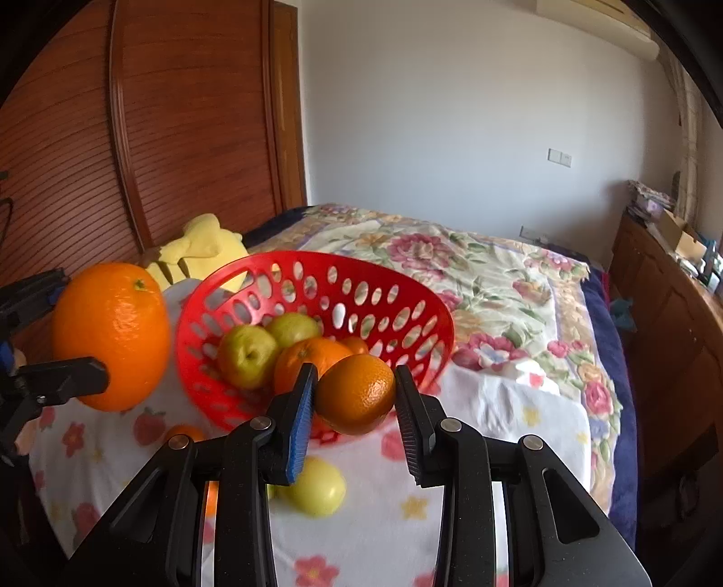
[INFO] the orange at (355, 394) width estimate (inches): 1.2
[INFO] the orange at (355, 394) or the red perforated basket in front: orange
